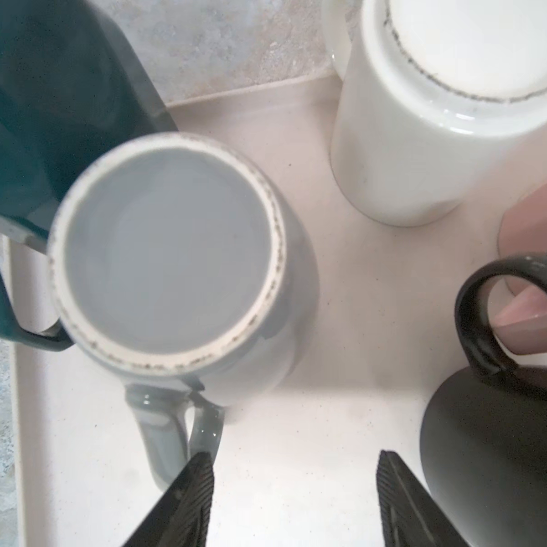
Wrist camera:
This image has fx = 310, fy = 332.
Your fingertips get to the dark green mug at pixel (12, 86) if you move the hand 2.8 in to the left, 3.8 in up and 1.0 in forward.
To be level with the beige tray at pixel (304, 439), the gripper must still advance 2.0 in.
